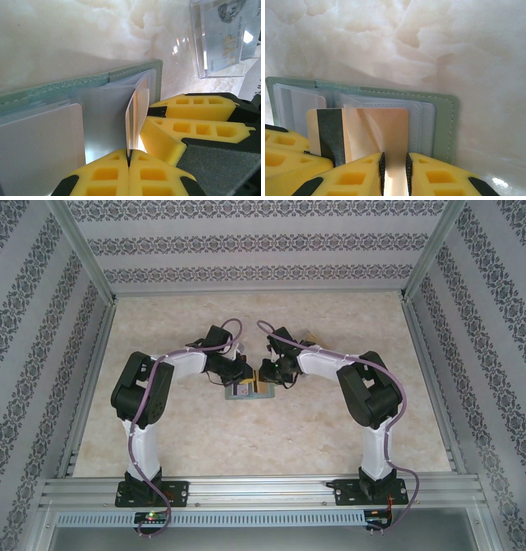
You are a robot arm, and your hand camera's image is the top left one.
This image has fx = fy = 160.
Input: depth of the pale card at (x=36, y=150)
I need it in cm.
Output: It's 7.1 cm away.
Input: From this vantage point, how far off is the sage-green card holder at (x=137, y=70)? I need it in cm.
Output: Somewhere near 11.6 cm.
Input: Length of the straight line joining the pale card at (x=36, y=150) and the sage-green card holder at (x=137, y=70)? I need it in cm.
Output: It comes to 7.9 cm.
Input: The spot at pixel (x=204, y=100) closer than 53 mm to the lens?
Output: no
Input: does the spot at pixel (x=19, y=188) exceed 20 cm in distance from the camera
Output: no
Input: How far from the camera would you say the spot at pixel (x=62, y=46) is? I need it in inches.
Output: 2.9 in, roughly.
